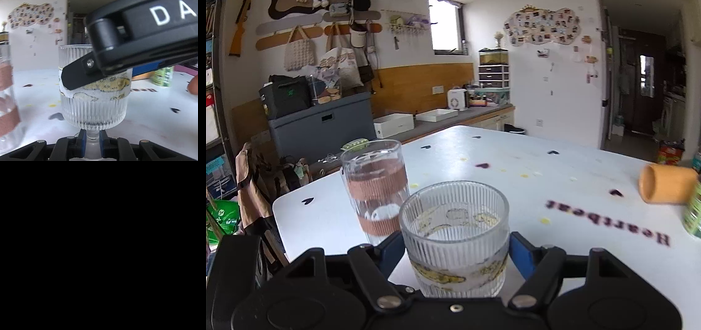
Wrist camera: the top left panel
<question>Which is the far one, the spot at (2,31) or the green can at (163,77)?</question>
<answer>The spot at (2,31).</answer>
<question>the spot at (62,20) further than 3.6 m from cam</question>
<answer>No.</answer>
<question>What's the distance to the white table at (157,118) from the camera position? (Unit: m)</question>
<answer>0.250 m.</answer>
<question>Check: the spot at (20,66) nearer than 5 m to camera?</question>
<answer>Yes.</answer>
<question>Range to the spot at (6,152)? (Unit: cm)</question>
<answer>13.8 cm.</answer>
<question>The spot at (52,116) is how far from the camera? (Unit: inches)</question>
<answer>9.5 in.</answer>
